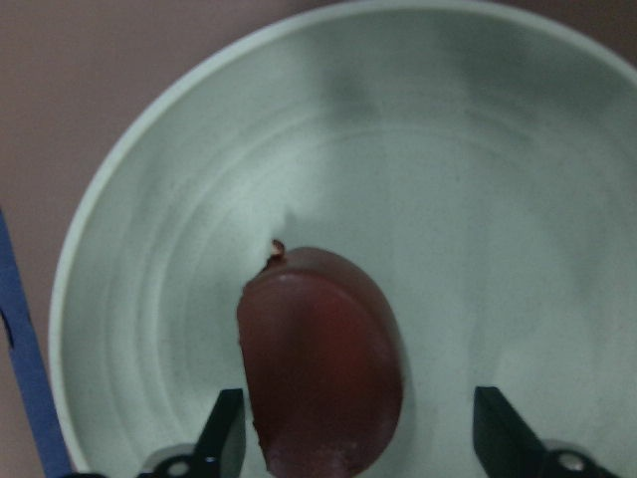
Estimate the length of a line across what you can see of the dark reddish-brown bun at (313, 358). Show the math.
Real size: about 4.1 cm
Opposite edges: (243, 363), (401, 352)
Apparent size = sqrt((401 - 243)^2 + (363 - 352)^2) = 158 px
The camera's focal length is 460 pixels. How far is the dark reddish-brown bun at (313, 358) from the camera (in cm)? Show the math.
Distance from the camera = focal length * real size / apparent size = 460 * 4.1 / 158 = 11.9 cm
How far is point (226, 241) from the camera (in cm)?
14.2
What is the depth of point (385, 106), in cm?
13.3
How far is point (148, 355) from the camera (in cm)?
14.5
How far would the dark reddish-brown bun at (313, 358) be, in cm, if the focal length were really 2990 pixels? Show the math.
Distance from the camera = focal length * real size / apparent size = 2990 * 4.1 / 158 = 77.6 cm
